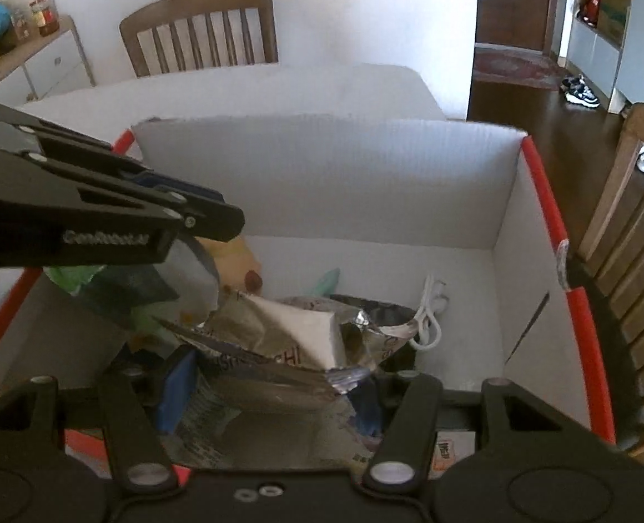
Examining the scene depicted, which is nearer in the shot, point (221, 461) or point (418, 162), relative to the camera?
point (221, 461)

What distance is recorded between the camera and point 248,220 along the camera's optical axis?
1.056ft

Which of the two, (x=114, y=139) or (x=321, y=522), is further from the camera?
(x=114, y=139)

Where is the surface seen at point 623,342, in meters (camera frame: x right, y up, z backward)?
(0.535, -0.140, -0.573)

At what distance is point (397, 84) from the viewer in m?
0.51

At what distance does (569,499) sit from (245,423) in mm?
204

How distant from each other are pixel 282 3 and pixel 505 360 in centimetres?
116.4

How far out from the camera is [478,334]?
264 mm

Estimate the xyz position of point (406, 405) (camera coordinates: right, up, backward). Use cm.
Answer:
(1.8, -2.9, -8.1)

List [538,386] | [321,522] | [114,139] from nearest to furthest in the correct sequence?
[321,522] → [538,386] → [114,139]

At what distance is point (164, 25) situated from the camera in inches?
39.92

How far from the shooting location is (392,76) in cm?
52.9

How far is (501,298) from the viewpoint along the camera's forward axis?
0.27 meters

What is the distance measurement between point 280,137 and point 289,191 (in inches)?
1.75

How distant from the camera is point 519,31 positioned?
7.787 ft

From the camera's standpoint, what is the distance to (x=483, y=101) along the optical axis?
199.4 cm

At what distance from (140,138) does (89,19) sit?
120.6cm

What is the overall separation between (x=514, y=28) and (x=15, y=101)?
294.6cm

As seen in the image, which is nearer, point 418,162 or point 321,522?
point 321,522

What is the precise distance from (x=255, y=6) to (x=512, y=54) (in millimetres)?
2181

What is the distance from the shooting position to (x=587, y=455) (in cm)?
5.6

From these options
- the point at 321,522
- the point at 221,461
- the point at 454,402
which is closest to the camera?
the point at 321,522

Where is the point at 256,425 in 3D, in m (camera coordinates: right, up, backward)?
(-0.036, -0.095, -0.223)
